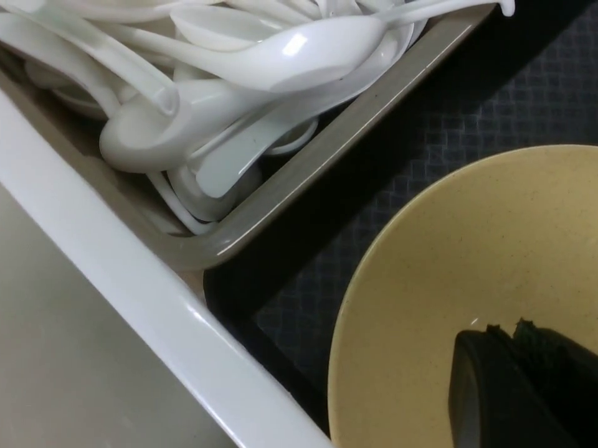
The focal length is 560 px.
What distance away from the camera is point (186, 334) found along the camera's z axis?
0.580 feet

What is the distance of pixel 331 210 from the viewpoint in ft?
1.086

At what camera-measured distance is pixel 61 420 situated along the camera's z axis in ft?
0.972

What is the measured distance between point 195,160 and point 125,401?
13.6 centimetres

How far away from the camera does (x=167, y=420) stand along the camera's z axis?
296mm

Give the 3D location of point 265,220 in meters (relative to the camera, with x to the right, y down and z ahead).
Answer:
(-0.014, -0.001, 0.235)

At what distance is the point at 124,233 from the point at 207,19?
0.120 metres

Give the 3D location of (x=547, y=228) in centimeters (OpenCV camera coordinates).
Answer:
(11.8, 0.2, 27.0)

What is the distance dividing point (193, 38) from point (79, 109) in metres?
0.080

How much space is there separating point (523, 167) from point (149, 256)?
0.547 feet

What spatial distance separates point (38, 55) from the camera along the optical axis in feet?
0.885

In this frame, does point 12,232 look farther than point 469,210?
Yes

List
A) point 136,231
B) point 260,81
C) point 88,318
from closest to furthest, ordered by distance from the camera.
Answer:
point 136,231, point 260,81, point 88,318

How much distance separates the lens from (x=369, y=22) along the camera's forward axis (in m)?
0.231

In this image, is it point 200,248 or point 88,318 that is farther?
point 88,318

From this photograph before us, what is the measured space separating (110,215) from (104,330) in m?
0.145

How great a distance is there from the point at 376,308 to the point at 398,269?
0.021m

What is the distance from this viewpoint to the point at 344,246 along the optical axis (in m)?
0.326

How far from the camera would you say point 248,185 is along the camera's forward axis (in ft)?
0.890

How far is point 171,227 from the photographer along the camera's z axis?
0.271 metres

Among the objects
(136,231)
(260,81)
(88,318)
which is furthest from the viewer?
(88,318)

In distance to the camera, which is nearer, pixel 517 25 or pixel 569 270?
pixel 569 270

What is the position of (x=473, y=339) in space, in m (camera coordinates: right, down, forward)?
(0.034, 0.022, 0.109)
